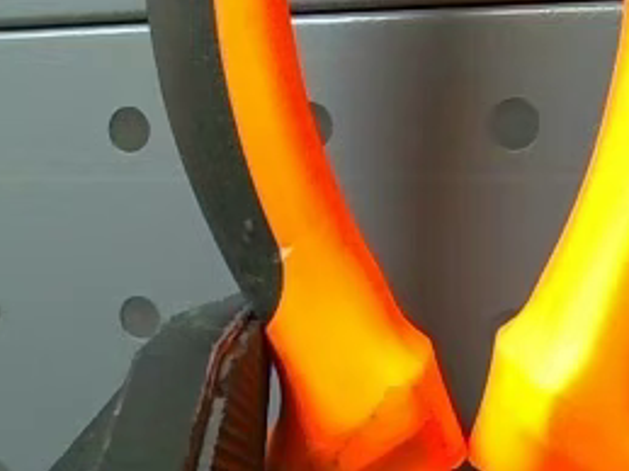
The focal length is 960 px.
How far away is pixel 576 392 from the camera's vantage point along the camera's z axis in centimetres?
8.5

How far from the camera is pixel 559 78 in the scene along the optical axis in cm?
10.5

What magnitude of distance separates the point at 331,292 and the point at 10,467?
0.072m

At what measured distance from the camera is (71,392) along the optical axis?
13.2cm

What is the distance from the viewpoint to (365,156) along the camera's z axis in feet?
0.373

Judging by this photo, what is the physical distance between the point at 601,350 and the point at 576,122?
0.100 feet

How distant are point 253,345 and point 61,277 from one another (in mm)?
51

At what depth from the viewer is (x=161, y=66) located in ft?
0.275

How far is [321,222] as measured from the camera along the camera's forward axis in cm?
8.5

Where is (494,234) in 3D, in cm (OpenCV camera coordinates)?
(2.0, 0.0, 10.8)

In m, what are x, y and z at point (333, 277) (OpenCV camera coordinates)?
(0.002, 0.004, 0.086)

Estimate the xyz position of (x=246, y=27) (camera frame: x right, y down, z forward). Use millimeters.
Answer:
(-5, -17, 80)

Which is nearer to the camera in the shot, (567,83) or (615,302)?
(615,302)

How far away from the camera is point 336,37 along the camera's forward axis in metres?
0.114

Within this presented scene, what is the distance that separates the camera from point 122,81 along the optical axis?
12.4cm

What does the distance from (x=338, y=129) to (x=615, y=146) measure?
39 mm

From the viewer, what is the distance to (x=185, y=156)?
8.5 centimetres

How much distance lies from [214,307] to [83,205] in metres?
0.041

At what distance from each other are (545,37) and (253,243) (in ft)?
0.143
